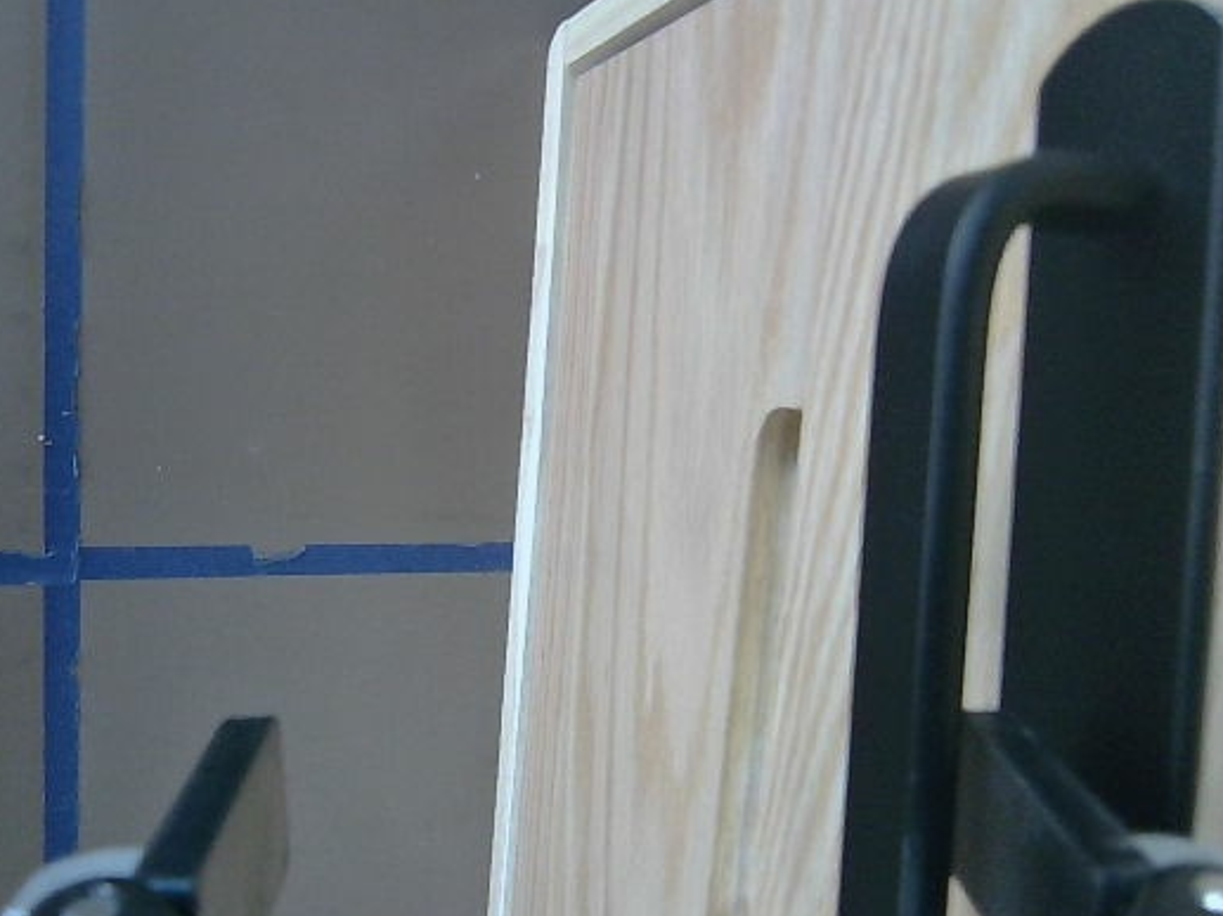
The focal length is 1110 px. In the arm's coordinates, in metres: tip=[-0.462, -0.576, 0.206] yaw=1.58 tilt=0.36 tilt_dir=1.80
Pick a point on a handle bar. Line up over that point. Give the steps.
Handle bar: at (919, 628)
Going straight down, the gripper lands at: (363, 529)
Offset right in the picture: about 0.024 m
Offset up in the picture: about 0.024 m (as if seen from straight overhead; perspective puts the point's pixel below the landing spot)
Picture right, in the arm's axes = (cos(yaw), sin(yaw)) = (cos(1.58), sin(1.58)) = (-0.009, 1.000)
Picture up, in the arm's axes = (-sin(yaw), cos(yaw)) = (-1.000, -0.009)
Move = offset right * picture right + offset up * picture up = 0.024 * (-0.009, 1.000) + 0.024 * (-1.000, -0.009) = (-0.024, 0.024) m
New position = tip + move = (-0.462, -0.576) + (-0.024, 0.024) = (-0.486, -0.552) m
Length of the move = sqrt((-0.024)^2 + 0.024^2) = 0.034 m
Lined up already (within 0.02 m)? 0.034 >= 0.02, so no
